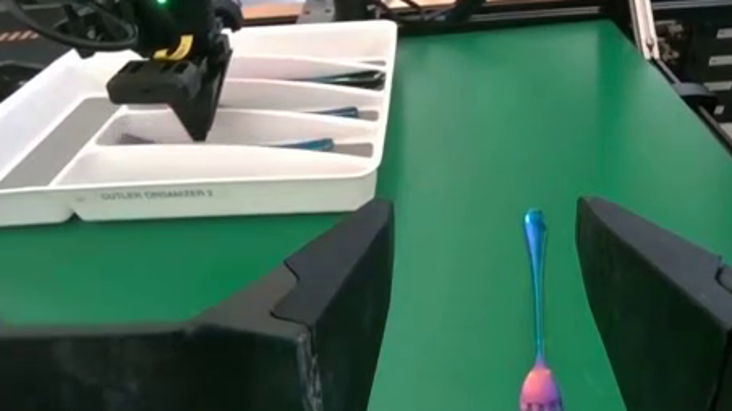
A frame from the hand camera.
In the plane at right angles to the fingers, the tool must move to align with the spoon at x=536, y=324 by 51 millimeters right and 178 millimeters down.
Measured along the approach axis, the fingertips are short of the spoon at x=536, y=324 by 185 millimeters.
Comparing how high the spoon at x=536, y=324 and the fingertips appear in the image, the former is lower.
